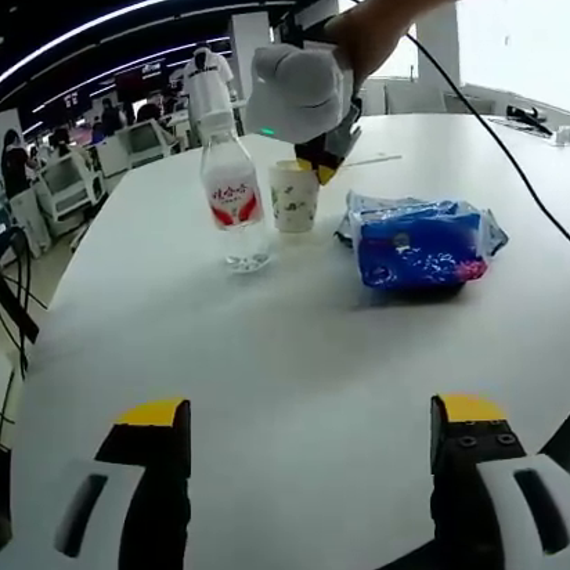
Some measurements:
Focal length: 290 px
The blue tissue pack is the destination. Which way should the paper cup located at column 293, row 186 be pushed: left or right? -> right
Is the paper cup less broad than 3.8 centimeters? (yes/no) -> no
